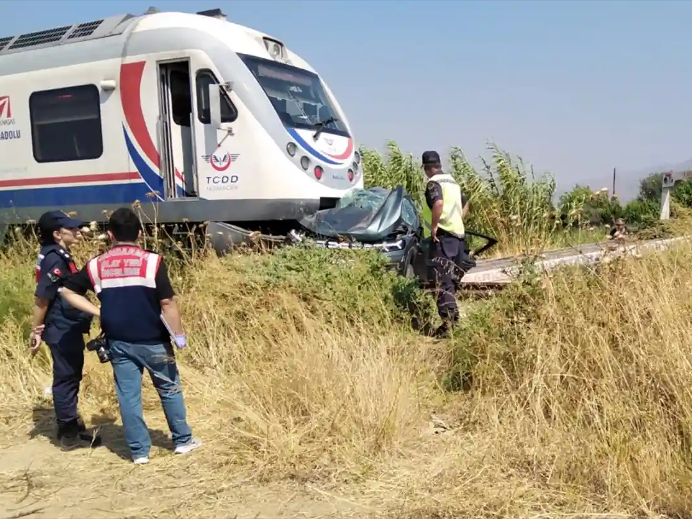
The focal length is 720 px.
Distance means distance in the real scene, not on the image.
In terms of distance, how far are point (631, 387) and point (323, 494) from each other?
1773 millimetres

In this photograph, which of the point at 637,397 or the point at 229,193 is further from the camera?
the point at 229,193

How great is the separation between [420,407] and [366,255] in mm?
2217

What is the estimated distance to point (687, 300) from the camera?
434 centimetres

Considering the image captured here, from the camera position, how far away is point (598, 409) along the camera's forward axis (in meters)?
3.92

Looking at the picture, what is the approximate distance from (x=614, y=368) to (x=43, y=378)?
14.6 ft

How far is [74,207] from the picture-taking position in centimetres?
955

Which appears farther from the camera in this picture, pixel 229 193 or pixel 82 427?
pixel 229 193

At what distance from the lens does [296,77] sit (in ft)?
31.5

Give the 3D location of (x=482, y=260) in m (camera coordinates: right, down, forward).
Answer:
(2.03, 0.01, 10.70)

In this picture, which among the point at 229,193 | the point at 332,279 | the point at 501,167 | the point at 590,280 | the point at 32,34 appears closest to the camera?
the point at 590,280

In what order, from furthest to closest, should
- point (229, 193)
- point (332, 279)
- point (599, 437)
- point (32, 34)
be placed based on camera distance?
1. point (32, 34)
2. point (229, 193)
3. point (332, 279)
4. point (599, 437)

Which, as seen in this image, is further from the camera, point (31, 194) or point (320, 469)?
point (31, 194)

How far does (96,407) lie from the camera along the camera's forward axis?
5519mm

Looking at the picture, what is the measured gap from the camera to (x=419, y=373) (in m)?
5.01

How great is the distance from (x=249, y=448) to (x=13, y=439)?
2014 millimetres

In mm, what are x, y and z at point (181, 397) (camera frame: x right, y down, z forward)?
(-1021, 858, 4488)

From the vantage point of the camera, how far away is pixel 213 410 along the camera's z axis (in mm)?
4939

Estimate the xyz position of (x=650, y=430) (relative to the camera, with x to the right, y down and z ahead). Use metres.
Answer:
(1.54, 0.87, 3.62)

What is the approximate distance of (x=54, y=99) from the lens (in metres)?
9.72

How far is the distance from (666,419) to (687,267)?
1.56 meters

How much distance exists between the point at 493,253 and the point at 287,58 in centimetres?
428

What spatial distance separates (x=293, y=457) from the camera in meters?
4.05
